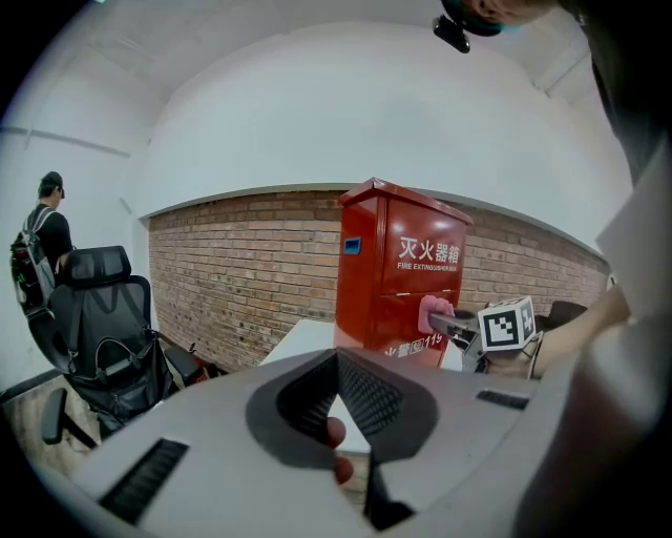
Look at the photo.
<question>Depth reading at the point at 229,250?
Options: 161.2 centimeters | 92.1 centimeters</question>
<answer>92.1 centimeters</answer>
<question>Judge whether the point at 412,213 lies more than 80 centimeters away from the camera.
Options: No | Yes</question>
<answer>No</answer>
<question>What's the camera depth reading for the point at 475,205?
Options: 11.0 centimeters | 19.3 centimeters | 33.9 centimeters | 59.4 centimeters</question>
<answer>59.4 centimeters</answer>
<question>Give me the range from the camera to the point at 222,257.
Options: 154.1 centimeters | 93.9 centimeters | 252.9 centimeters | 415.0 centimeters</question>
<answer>93.9 centimeters</answer>
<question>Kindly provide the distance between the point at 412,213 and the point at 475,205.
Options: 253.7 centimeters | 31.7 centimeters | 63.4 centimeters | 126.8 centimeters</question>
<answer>63.4 centimeters</answer>
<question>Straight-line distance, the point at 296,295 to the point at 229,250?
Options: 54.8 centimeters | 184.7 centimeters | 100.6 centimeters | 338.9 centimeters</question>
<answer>54.8 centimeters</answer>
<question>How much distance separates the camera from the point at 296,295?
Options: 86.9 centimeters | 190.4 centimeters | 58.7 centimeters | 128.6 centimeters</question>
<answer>86.9 centimeters</answer>
